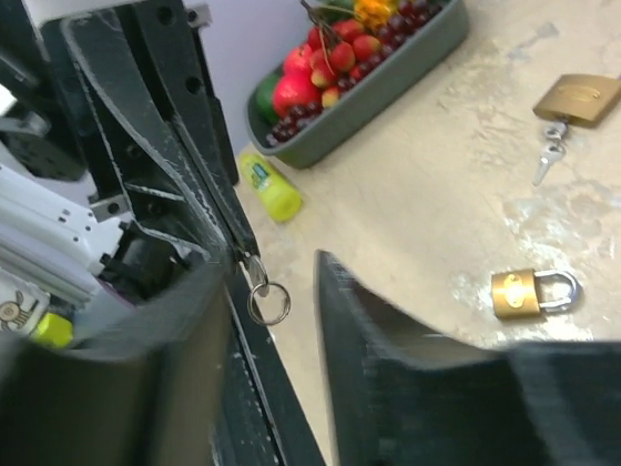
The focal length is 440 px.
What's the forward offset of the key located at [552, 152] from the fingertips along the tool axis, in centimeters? 20.4 cm
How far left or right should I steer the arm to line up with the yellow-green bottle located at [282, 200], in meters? right 0.010 m
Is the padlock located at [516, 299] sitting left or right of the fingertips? right
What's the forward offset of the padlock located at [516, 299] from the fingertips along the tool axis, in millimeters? 74 mm
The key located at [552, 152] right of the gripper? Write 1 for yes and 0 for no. 1
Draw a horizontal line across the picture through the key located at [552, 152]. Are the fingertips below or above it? below
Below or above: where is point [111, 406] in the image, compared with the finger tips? below
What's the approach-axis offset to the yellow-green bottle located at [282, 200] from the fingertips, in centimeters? 29.6 cm
